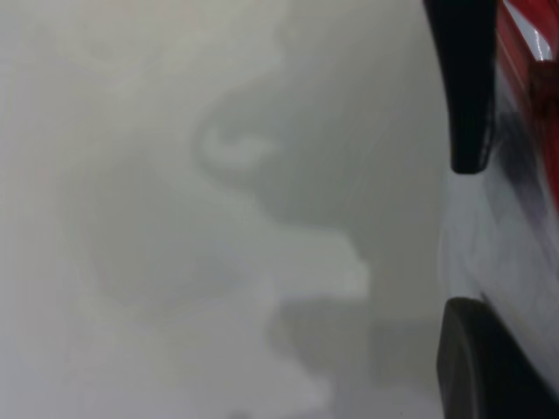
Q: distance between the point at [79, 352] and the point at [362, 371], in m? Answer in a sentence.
They're about 0.142 metres apart.
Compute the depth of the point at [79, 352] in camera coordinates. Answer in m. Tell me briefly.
Roughly 0.272 metres.
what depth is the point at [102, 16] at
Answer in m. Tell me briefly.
Maybe 0.311 metres.
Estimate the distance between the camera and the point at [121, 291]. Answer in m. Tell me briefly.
0.277 metres from the camera.
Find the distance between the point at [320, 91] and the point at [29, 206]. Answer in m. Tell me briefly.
Just about 0.168 metres.
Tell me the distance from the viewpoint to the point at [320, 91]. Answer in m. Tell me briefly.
Somewhere near 0.286 metres.
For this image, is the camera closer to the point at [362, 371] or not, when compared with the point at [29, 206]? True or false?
true
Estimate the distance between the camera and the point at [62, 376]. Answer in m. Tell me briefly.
About 0.270 metres from the camera.
